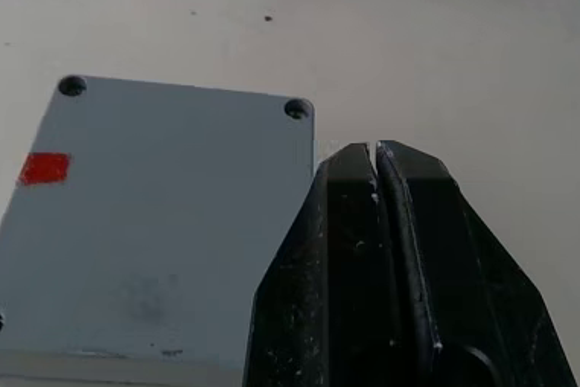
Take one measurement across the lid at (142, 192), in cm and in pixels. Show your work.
True size ≈ 7.7 cm
Opposite edges: (123, 382), (154, 85)
Size in pixels = √((154 − 123)² + (382 − 85)²) = 299 px
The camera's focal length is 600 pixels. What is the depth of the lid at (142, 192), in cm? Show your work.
Depth = focal length × true size / size in pixels = 600 × 7.7 / 299 = 15.5 cm
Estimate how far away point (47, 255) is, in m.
0.132
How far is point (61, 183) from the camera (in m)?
0.144
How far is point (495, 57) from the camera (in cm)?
28.1
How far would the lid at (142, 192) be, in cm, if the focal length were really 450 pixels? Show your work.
Depth = focal length × true size / size in pixels = 450 × 7.7 / 299 = 11.6 cm
